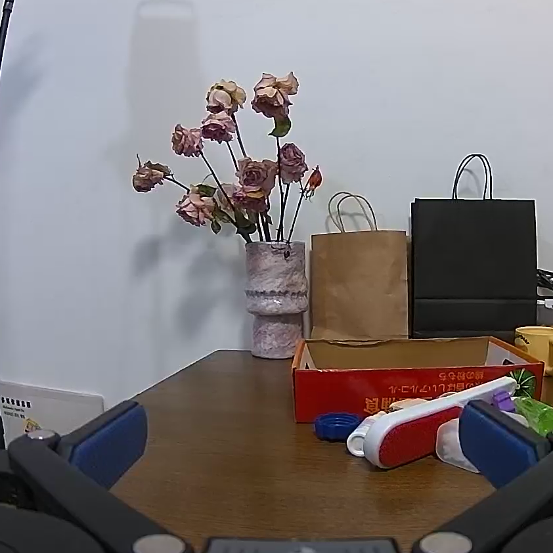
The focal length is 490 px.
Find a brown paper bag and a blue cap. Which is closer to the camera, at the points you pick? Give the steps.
Brown paper bag: pixel (359, 270), depth ≈ 101.7 cm
Blue cap: pixel (337, 425), depth ≈ 53.8 cm
Depths: 53.8 < 101.7
Answer: blue cap
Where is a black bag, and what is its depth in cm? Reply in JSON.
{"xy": [472, 259], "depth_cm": 92.9}
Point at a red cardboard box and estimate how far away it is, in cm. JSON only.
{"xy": [359, 377], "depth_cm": 59.1}
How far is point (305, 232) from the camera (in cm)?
109.2
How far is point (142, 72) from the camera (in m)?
1.145
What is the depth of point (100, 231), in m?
1.186
